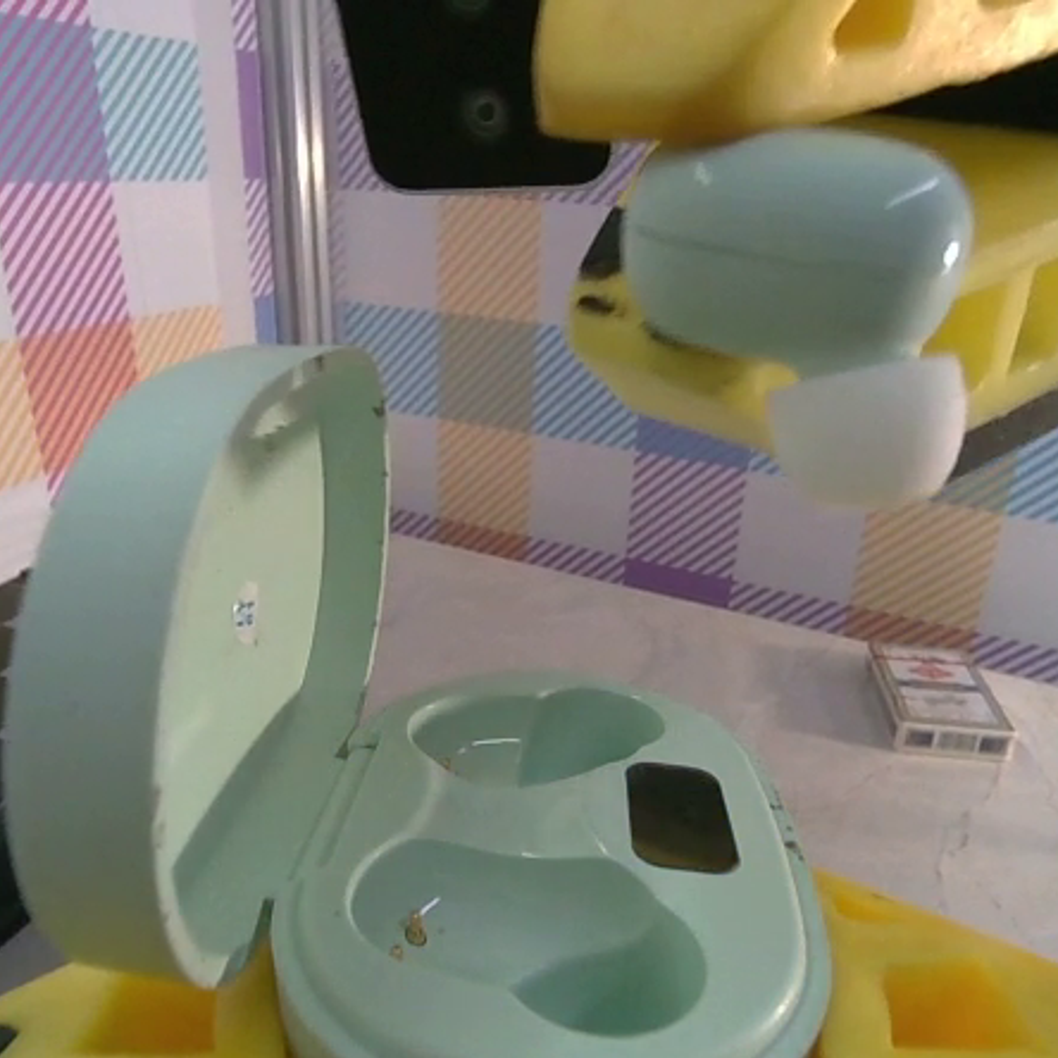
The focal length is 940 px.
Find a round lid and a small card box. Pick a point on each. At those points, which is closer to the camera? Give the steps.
Round lid: at (251, 632), depth ≈ 8.1 cm
Small card box: at (944, 708), depth ≈ 50.0 cm
Comparison: 8.1 < 50.0
Closer to the camera: round lid
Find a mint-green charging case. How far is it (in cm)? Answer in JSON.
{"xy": [525, 887], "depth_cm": 6.6}
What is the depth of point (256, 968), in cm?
6.6
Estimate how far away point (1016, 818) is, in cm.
44.6
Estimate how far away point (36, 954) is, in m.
0.347
